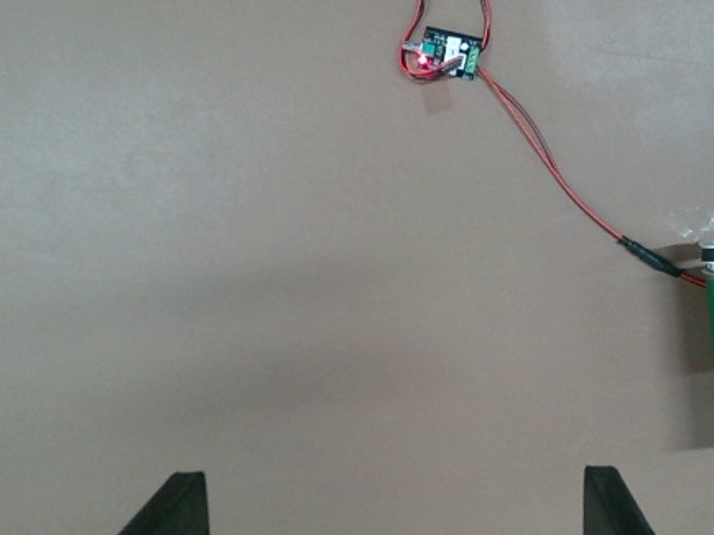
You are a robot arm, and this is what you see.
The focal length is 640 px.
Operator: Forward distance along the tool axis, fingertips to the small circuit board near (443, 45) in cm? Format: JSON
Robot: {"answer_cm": 38.5}
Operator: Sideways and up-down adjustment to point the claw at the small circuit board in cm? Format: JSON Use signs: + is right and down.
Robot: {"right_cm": 1.3, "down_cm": -19.4}
